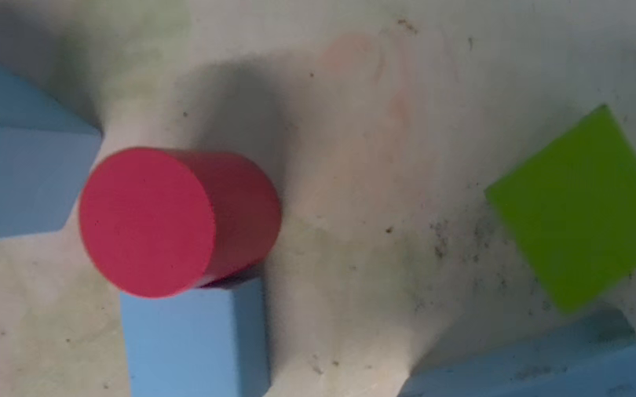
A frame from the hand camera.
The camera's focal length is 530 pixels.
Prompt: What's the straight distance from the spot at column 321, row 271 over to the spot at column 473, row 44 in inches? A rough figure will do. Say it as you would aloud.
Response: Three inches.

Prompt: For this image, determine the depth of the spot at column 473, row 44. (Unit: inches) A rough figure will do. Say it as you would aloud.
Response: Five inches.

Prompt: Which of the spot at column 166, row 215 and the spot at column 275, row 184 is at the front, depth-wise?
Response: The spot at column 166, row 215.

